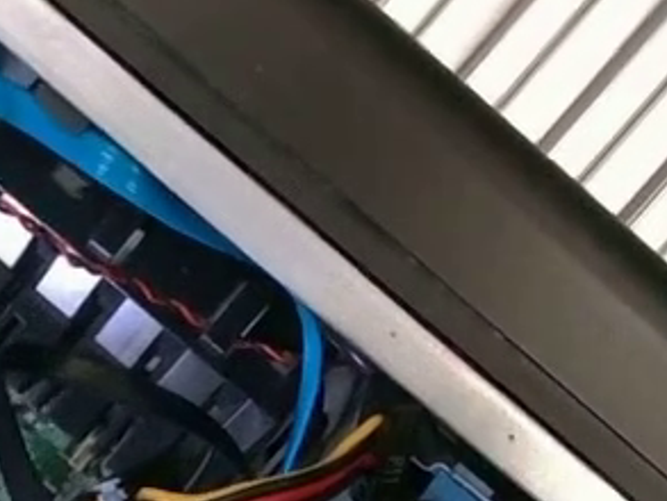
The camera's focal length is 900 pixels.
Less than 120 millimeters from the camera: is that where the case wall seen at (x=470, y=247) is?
No
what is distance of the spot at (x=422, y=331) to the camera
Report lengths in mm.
About 160 millimeters
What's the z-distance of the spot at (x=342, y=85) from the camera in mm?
About 156 millimeters
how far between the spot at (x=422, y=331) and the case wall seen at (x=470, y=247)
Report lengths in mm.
About 17 millimeters
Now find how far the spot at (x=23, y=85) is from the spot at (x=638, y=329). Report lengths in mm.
About 122 millimeters
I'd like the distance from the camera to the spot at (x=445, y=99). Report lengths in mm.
About 161 millimeters
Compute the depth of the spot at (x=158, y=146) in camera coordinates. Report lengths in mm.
About 156 millimeters
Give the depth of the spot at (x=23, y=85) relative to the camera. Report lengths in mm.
About 169 millimeters
